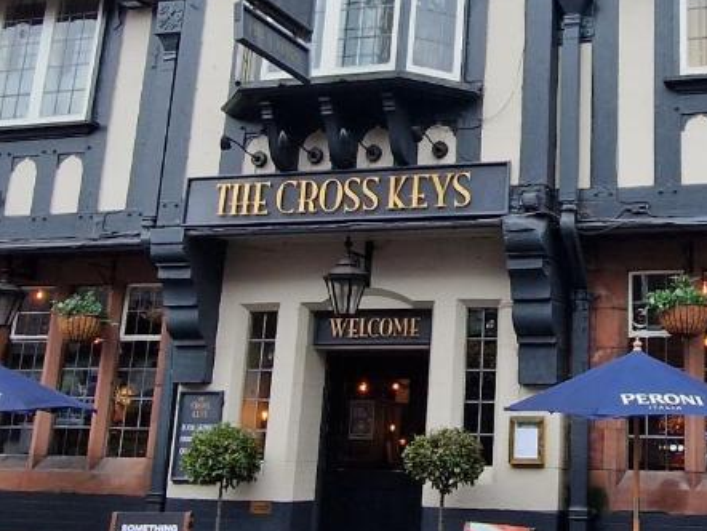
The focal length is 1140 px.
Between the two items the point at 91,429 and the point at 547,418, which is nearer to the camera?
the point at 547,418

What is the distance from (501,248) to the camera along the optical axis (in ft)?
38.3

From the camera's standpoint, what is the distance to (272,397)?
40.6ft

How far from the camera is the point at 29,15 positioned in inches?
566

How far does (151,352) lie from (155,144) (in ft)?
7.95

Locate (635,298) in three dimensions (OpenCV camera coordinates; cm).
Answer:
(283, 32, 1144)

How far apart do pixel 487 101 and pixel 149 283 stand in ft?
15.1

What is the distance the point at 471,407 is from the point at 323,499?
8.42 feet

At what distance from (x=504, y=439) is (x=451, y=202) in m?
2.37

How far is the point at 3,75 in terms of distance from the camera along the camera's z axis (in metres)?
14.3

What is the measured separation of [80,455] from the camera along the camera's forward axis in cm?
1354

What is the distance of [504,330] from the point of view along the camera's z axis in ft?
37.8

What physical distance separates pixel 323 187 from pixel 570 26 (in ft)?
10.1

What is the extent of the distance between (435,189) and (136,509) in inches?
192

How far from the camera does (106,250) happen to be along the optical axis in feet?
43.4

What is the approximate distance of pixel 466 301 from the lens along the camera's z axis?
11.9 metres

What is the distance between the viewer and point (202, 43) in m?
13.0

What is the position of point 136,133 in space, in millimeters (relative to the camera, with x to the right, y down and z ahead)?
(-2528, -1548, 13252)

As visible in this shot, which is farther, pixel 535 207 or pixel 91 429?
pixel 91 429

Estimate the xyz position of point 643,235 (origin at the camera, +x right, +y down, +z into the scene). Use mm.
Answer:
(2884, -299, 11256)

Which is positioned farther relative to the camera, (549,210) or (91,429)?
(91,429)
